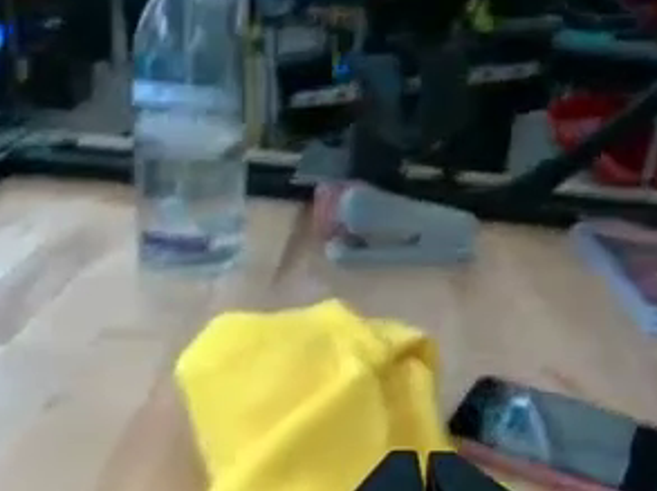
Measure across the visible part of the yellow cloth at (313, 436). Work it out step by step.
Real size ≈ 12.1 cm
Opposite edges: (204, 459), (437, 412)
Size in the image = sqrt((437 - 204)^2 + (459 - 412)^2) = 238 px
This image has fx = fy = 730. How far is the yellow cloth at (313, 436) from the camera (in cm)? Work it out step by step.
Distance = focal length * real size / size in the image = 730 * 12.1 / 238 = 37.1 cm
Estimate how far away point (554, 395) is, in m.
0.444
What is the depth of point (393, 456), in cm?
10.4
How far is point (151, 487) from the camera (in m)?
0.347
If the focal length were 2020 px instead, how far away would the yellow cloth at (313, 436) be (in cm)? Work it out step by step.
Distance = focal length * real size / size in the image = 2020 * 12.1 / 238 = 102.7 cm
